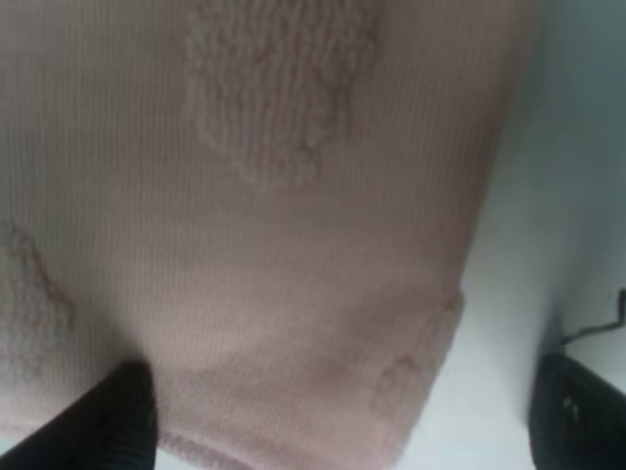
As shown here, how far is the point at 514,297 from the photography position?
112 millimetres

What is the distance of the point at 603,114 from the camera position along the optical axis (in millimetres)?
99

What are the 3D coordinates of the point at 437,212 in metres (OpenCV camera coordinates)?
(0.022, -0.005, 0.109)

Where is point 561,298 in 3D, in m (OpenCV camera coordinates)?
(0.045, 0.011, 0.112)

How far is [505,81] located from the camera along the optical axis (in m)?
0.100

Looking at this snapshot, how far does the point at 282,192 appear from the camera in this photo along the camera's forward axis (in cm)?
10.9

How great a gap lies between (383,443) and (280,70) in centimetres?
7.7

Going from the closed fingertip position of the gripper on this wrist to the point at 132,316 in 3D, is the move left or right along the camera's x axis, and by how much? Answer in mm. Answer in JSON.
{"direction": "left", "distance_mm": 41}

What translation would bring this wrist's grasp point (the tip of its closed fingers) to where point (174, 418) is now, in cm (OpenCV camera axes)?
(-3.4, 0.8, 0.3)

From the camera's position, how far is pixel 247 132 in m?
0.104

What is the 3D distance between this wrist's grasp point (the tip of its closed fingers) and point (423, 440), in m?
0.022

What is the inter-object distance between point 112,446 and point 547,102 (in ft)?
0.303

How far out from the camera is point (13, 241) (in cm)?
11.3

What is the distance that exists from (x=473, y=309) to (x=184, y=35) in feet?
0.234

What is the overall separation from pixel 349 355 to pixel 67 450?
54mm

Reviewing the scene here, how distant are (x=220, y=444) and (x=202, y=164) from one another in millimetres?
61

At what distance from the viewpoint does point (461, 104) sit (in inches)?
4.03

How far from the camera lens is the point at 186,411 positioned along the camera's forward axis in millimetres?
126

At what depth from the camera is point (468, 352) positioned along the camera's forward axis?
116mm

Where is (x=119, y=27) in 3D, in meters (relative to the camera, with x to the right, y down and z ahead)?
(-0.033, -0.035, 0.099)

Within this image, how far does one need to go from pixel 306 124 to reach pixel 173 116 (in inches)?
0.92
